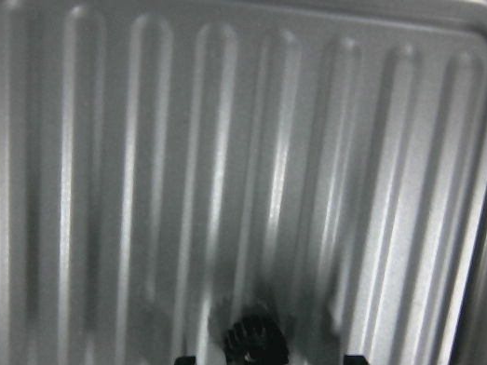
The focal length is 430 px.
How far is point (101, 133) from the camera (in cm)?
14.1
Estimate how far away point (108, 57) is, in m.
0.136
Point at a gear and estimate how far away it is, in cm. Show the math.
Position in the image: (255, 346)
Edge pixels: (226, 360), (284, 340)
Size in pixels = √((284 - 226)² + (360 - 340)²) = 61 px
Physical size ≈ 2.1 cm
Distance = focal length × physical size / size in pixels = 430 × 2.1 / 61 = 14.8 cm
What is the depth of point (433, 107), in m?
0.142
